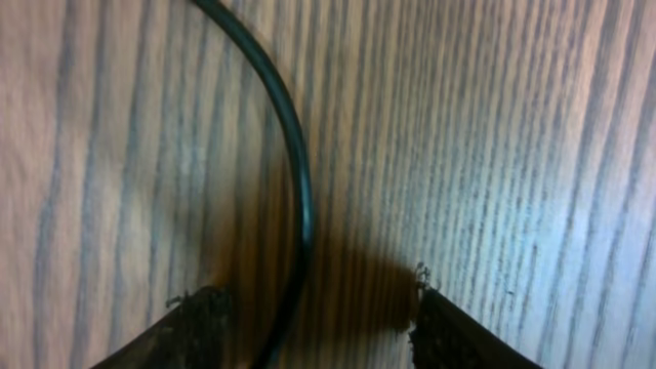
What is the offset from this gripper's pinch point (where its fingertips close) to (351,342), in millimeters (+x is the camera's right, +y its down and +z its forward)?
(8, 13, 5)

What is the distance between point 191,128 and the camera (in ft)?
0.30

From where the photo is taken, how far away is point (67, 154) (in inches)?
3.61

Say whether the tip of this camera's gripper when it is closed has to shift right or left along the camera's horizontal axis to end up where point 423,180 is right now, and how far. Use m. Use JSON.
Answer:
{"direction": "right", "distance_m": 0.028}

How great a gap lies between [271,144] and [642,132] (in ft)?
0.34

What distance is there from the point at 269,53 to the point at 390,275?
7.1 cm

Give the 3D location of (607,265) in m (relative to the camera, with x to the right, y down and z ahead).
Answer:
(0.084, 0.025, 0.098)

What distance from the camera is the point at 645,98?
9.2 centimetres

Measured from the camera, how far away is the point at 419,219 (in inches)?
3.76

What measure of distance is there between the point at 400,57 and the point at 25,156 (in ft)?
0.35

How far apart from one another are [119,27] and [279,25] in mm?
42

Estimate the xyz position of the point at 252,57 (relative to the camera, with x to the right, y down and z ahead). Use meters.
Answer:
(-0.019, -0.033, 0.086)

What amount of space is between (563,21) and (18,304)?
0.17 metres

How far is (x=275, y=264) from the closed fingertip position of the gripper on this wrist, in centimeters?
1.8

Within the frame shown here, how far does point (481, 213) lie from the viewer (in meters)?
0.10

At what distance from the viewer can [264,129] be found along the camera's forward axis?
0.09m

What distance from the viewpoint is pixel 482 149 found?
0.305ft

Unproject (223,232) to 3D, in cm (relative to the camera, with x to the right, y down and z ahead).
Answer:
(-2.9, 1.4, 9.5)

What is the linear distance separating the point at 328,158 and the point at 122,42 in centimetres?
6.3

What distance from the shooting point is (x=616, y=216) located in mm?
96

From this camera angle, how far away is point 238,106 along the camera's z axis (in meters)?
0.09
